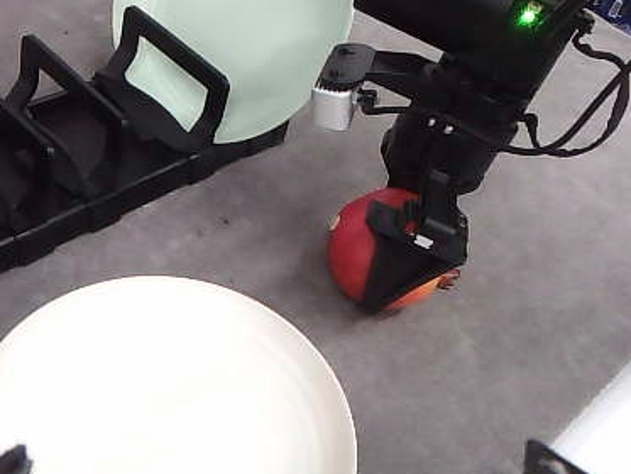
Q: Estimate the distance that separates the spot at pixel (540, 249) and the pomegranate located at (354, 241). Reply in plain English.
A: My estimate is 20.1 cm.
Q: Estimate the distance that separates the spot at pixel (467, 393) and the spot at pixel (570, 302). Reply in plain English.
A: My estimate is 13.9 cm.
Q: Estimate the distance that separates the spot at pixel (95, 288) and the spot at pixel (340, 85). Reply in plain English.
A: My estimate is 18.6 cm.
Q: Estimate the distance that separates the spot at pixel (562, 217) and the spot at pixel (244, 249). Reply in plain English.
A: My estimate is 28.6 cm.
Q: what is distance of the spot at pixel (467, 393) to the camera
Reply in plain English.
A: 49.8 cm.
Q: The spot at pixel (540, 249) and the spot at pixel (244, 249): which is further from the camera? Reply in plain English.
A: It's the spot at pixel (540, 249).
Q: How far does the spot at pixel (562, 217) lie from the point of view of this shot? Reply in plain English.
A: That's 65.9 cm.
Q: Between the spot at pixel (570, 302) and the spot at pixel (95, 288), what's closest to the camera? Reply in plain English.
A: The spot at pixel (95, 288) is nearer.
